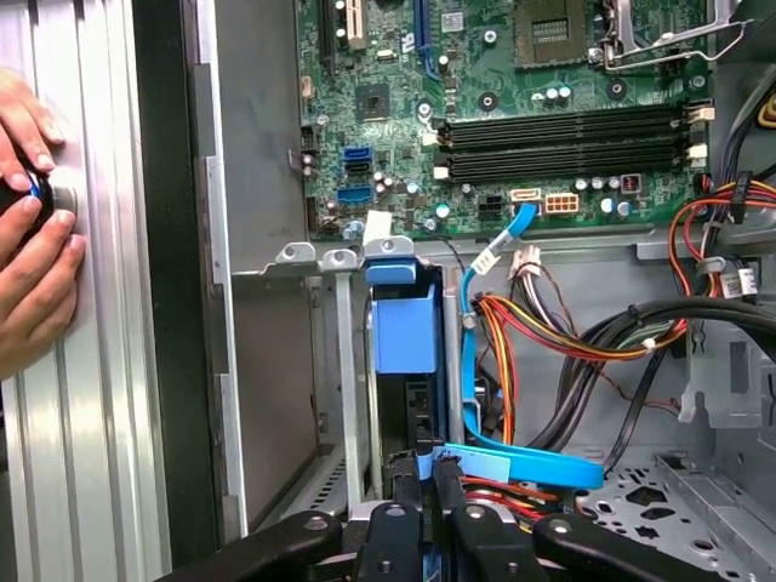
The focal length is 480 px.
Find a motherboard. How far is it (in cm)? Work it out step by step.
Position in the image: (454, 112)
Edges: (302, 120), (705, 120)
Size in pixels = 705 - 302 = 403 px
True size ≈ 23.9 cm
Depth = focal length * true size / size in pixels = 480 * 23.9 / 403 = 28.5 cm
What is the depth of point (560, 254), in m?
0.304
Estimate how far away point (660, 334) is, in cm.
25.9
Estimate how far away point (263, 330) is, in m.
0.250
